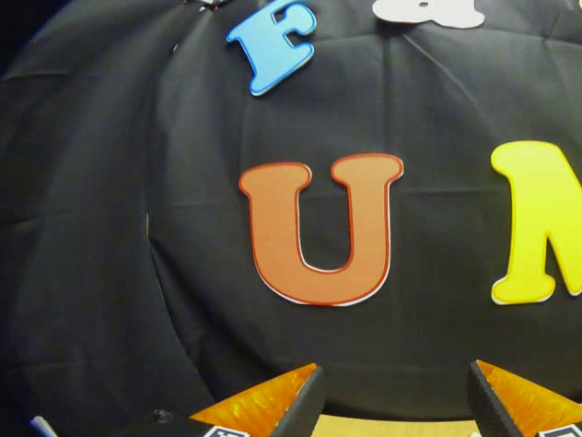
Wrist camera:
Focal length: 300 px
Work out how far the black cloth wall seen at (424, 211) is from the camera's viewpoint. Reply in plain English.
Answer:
The z-distance from the camera to the black cloth wall seen at (424, 211) is 23.5 centimeters.
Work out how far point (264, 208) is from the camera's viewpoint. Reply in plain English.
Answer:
The z-distance from the camera to point (264, 208) is 31.9 centimeters.
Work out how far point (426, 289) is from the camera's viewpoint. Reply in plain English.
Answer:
The z-distance from the camera to point (426, 289) is 24.0 centimeters.
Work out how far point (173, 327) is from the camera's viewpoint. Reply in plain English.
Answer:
The z-distance from the camera to point (173, 327) is 38.5 centimeters.
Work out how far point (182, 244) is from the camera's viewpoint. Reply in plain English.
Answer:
The z-distance from the camera to point (182, 244) is 36.8 centimeters.
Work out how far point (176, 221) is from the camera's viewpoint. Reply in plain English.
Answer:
The z-distance from the camera to point (176, 221) is 36.7 centimeters.
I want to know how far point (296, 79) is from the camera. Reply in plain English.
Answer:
As far as I can tell, point (296, 79) is 28.4 centimeters from the camera.
